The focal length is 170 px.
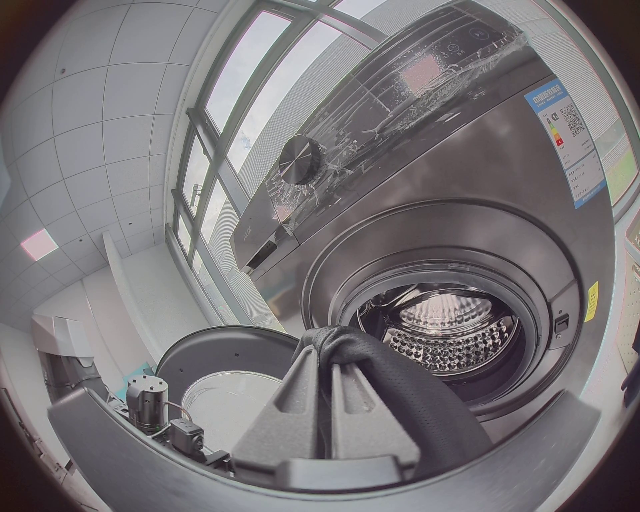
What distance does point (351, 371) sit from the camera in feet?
0.225

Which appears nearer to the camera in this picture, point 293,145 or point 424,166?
point 424,166

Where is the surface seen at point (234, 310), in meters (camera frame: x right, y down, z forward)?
(-1.287, 0.829, 2.368)

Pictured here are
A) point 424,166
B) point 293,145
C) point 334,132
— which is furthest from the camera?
point 293,145

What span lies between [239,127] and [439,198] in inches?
68.77

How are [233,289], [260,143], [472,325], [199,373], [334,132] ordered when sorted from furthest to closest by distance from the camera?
1. [233,289]
2. [260,143]
3. [472,325]
4. [199,373]
5. [334,132]

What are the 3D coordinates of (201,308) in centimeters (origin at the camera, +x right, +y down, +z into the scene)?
(-256.8, 115.0, 319.3)

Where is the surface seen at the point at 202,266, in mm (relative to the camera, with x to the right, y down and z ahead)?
(-2189, 211, 2838)

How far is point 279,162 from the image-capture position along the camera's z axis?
20.6 cm

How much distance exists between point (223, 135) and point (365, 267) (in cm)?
189.9

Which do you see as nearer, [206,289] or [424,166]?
[424,166]

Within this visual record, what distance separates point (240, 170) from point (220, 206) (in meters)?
0.572

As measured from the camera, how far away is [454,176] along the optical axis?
0.401ft

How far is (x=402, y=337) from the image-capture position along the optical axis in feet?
1.658

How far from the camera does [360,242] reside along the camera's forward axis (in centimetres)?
20.9

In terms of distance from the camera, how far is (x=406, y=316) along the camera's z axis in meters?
0.536

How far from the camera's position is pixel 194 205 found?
6.769 ft

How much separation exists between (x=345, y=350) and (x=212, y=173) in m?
2.196

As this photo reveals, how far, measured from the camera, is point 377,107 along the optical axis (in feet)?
0.415

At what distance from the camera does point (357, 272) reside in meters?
0.233

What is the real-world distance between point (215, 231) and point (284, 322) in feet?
7.224

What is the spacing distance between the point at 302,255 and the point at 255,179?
4.517 feet

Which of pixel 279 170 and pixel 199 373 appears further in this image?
pixel 199 373
